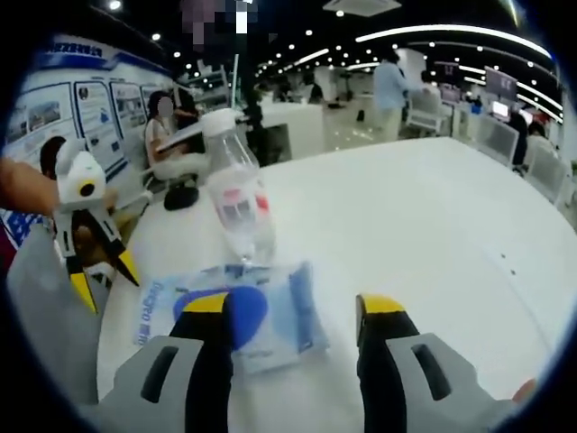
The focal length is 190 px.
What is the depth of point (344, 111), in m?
4.065
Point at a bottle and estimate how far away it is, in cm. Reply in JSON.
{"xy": [235, 187], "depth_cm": 16.6}
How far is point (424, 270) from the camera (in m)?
0.177
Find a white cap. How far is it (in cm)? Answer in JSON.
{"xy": [215, 122], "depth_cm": 14.2}
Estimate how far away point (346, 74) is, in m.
3.838
